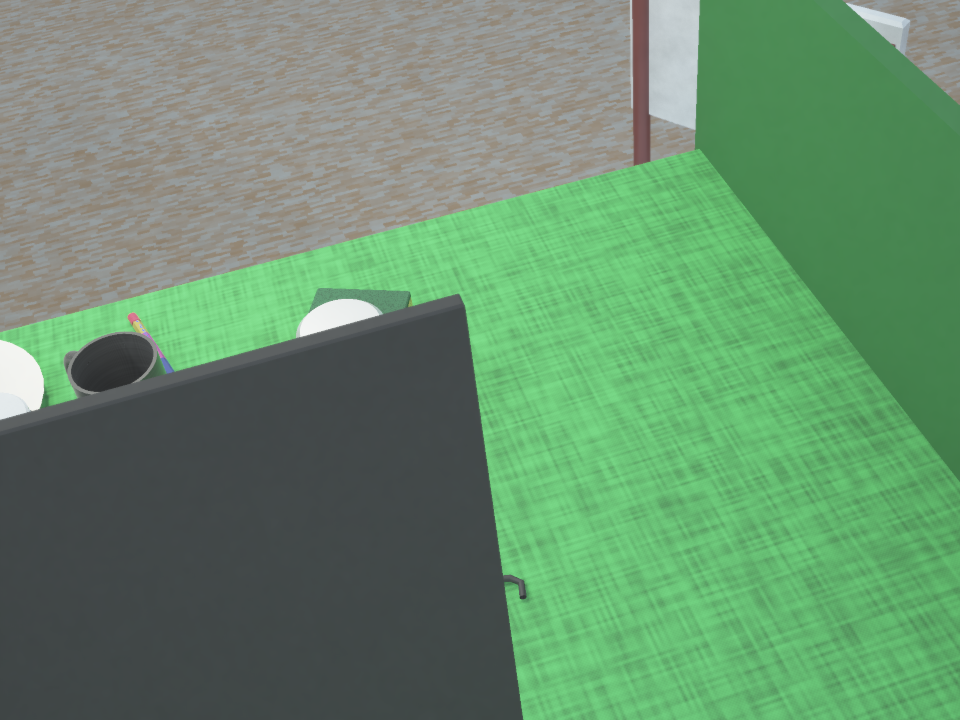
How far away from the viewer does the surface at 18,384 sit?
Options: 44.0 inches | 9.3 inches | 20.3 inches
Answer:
44.0 inches
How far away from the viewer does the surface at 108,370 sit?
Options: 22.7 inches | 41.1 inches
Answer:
41.1 inches
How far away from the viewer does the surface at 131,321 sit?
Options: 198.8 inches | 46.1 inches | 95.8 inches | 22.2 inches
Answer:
46.1 inches
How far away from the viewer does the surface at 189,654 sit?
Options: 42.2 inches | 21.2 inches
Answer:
21.2 inches
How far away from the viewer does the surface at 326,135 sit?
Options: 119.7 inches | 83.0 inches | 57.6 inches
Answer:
119.7 inches
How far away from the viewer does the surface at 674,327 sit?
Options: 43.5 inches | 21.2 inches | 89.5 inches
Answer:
43.5 inches
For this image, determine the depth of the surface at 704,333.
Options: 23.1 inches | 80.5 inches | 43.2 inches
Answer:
43.2 inches
